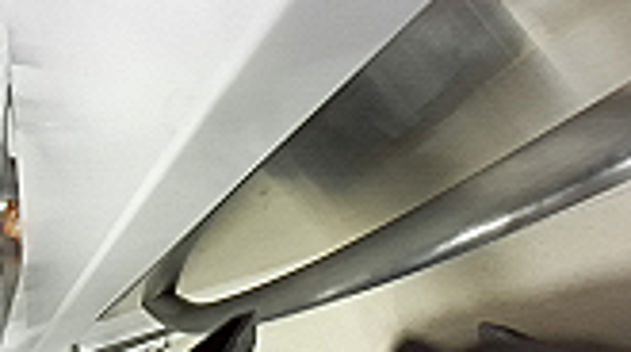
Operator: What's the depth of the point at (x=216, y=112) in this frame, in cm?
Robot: About 10.4cm from the camera.
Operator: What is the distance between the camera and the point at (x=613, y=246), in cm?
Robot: It's about 64.2cm away.
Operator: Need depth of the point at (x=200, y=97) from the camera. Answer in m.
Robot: The depth is 0.103m.
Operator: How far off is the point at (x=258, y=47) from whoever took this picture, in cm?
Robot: It's roughly 8.7cm from the lens.
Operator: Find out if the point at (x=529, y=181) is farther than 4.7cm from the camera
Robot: yes
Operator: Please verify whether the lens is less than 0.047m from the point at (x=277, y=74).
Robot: no
